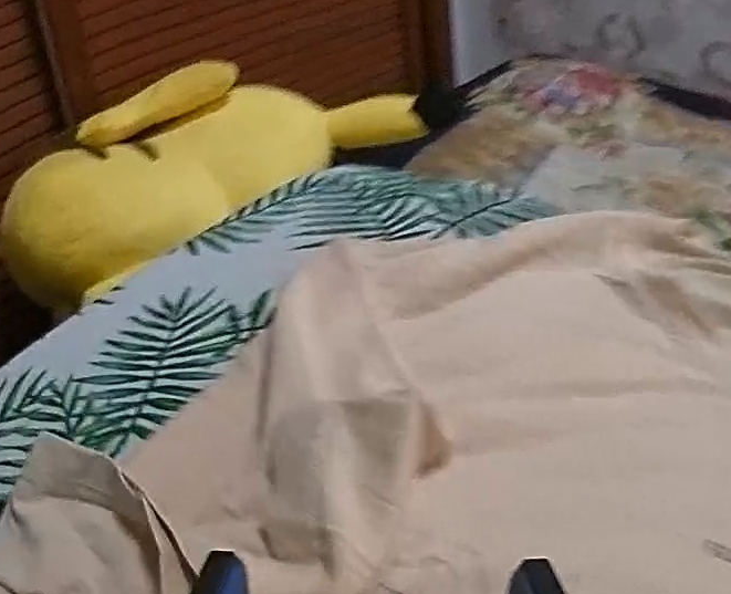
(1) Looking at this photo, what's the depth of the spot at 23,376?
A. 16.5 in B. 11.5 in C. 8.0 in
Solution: B.
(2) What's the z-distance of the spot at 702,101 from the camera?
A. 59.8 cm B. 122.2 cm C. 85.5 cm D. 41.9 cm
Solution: B.
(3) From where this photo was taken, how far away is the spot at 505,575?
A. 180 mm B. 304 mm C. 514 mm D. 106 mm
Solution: A.
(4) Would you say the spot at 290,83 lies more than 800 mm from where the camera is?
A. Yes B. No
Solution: A.
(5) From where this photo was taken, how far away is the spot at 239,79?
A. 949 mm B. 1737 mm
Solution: A.
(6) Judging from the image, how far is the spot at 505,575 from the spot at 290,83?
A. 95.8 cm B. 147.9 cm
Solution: A.
